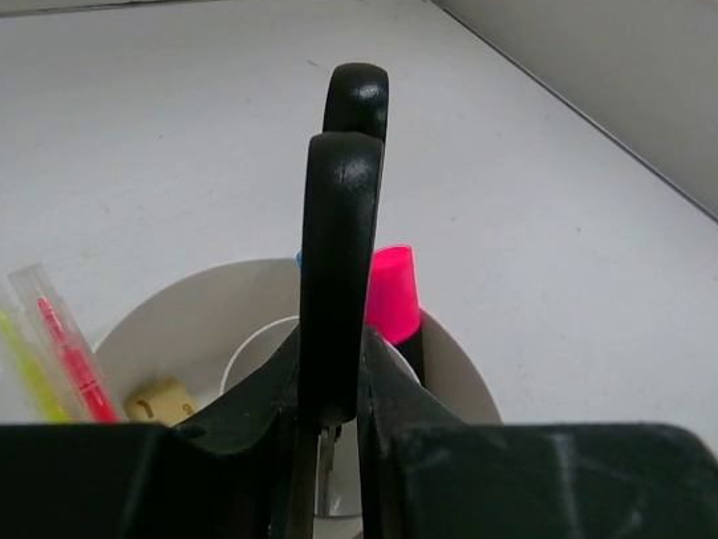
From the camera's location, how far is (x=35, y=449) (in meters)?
0.03

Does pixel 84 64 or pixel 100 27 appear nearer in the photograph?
pixel 84 64

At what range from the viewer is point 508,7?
0.69 m

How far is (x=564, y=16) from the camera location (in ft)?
2.12

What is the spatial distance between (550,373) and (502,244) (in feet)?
0.36

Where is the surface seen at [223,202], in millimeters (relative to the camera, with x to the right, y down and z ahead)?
(-89, -44, 342)

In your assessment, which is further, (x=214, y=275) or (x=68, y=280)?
(x=68, y=280)

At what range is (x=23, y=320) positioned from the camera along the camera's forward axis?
127 millimetres

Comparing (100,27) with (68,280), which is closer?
(68,280)

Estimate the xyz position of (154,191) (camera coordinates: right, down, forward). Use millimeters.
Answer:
(-130, -49, 329)

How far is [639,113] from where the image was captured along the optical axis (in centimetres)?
62.4

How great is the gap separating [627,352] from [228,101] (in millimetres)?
355

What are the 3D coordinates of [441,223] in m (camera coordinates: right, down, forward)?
(0.063, -0.035, 0.395)

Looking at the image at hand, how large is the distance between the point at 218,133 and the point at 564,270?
0.934 ft

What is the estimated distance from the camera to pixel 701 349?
0.40 m

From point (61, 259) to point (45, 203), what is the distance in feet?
0.14

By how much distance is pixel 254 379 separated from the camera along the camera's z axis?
3.93 inches

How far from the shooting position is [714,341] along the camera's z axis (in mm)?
409

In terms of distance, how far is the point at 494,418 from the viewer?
19.1cm

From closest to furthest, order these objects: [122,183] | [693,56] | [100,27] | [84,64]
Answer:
[122,183] → [84,64] → [100,27] → [693,56]

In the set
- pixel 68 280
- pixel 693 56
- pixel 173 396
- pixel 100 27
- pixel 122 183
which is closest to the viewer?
pixel 173 396

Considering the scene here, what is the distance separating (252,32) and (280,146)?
16.1cm

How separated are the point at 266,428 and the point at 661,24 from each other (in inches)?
27.00
